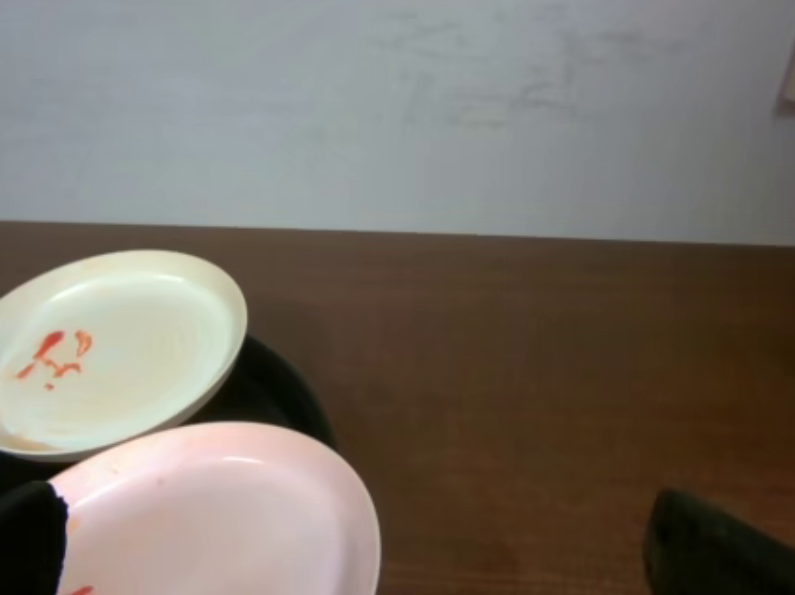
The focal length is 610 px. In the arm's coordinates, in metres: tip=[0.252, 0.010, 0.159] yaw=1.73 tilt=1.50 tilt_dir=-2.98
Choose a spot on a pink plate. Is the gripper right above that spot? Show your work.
Pink plate: at (221, 530)
Spot straight below the gripper: below the picture
Offset right in the picture ≈ -0.063 m
Offset up in the picture ≈ 0.130 m
Picture right, in the arm's axes = (cos(yaw), sin(yaw)) = (cos(1.73), sin(1.73)) = (-0.159, 0.987)
Picture up, in the arm's axes = (-sin(yaw), cos(yaw)) = (-0.987, -0.159)
Move = offset right × picture right + offset up × picture up = -0.063 × (-0.159, 0.987) + 0.130 × (-0.987, -0.159) = (-0.118, -0.083) m
Goal = tip + move = (0.252, 0.010) + (-0.118, -0.083) = (0.134, -0.073) m
Distance to move = √((-0.118)² + (-0.083)²) = 0.144 m
Lined up (within 0.02 m)? 0.144 ≥ 0.02, so no
